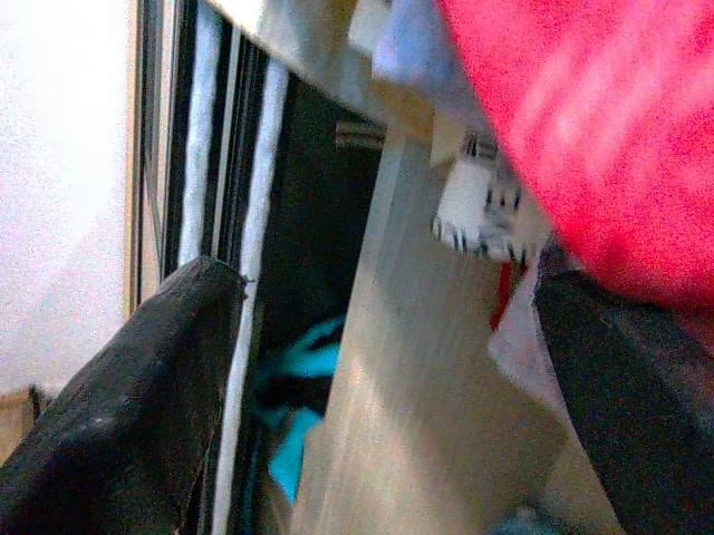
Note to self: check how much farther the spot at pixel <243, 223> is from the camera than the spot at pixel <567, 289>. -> 18.5 cm.
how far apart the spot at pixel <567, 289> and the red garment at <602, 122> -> 3.0 cm.
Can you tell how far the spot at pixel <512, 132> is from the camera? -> 8.1 cm.
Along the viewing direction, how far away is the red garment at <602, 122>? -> 7.0 cm.
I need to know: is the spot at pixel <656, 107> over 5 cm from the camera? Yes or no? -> Yes.
